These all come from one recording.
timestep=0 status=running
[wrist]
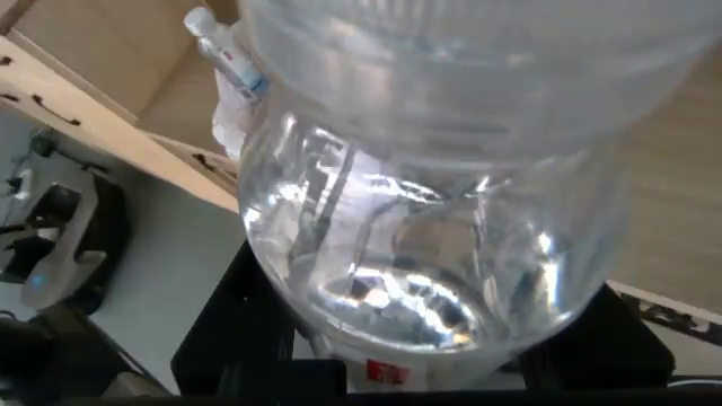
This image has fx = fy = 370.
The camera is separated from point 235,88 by 585 mm.
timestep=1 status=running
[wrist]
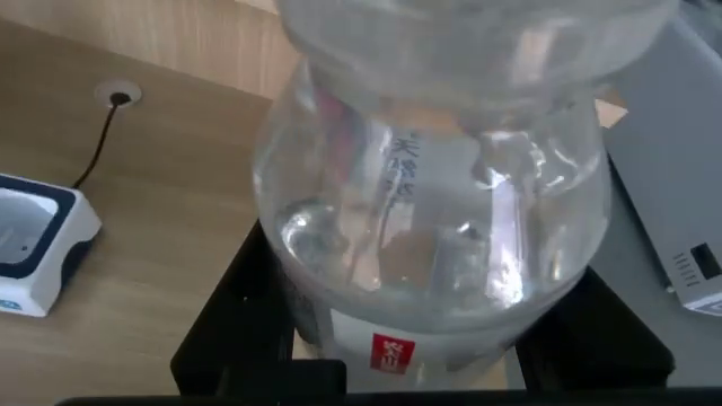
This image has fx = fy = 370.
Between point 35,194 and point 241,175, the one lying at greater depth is point 241,175.
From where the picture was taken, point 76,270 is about 369 mm away.
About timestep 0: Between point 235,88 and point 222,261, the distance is 953 mm.
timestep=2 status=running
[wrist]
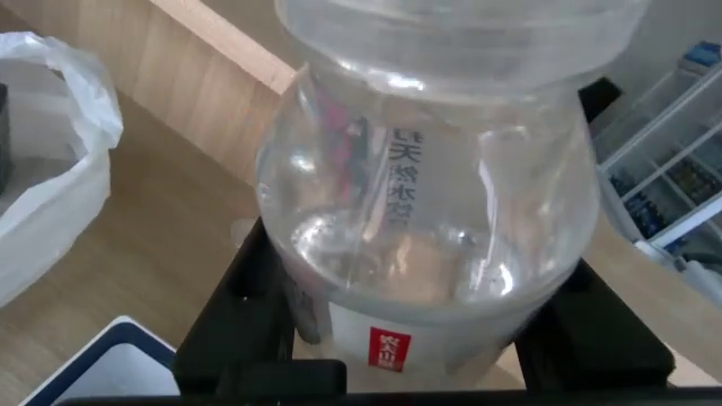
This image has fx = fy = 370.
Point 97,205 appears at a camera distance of 334 mm.
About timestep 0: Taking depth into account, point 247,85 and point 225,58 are 52 mm apart.
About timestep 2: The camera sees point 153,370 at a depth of 270 mm.
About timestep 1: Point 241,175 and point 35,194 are 207 mm apart.
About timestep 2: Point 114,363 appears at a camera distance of 257 mm.
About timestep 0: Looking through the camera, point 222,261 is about 1390 mm away.
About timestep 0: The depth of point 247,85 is 587 mm.
